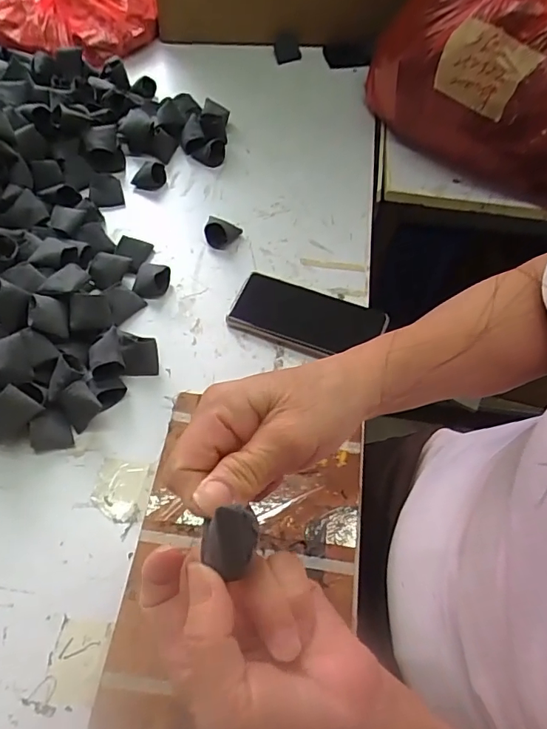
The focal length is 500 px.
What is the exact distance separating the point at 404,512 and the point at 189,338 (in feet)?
0.895

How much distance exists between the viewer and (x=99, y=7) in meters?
0.732

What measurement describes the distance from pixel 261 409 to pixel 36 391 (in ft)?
0.994

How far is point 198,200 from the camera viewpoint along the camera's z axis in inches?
24.78

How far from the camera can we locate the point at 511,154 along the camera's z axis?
1.868 ft

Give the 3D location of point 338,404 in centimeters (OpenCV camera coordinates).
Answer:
(3.1, 1.9, 23.6)

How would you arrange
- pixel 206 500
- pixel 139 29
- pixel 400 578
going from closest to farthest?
pixel 206 500 → pixel 400 578 → pixel 139 29

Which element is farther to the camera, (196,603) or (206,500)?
(206,500)

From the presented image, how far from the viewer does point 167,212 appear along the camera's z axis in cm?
61.6

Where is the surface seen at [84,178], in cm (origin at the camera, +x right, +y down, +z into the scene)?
(-24.1, -23.8, 63.6)

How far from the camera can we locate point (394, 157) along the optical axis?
66.3 centimetres

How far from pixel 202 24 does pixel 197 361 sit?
2.090ft

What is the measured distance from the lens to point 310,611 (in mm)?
216

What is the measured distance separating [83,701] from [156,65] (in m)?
0.770

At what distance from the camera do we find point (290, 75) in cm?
76.6

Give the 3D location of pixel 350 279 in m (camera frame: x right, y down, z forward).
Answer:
(0.088, -0.098, 0.570)

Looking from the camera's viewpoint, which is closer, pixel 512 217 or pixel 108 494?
pixel 108 494

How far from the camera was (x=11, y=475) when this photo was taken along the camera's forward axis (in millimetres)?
444

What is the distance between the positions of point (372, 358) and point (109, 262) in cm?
37.8

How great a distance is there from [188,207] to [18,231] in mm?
196

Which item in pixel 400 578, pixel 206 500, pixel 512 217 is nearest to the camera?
pixel 206 500

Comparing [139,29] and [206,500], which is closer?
[206,500]

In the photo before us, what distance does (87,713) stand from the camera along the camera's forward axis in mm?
355
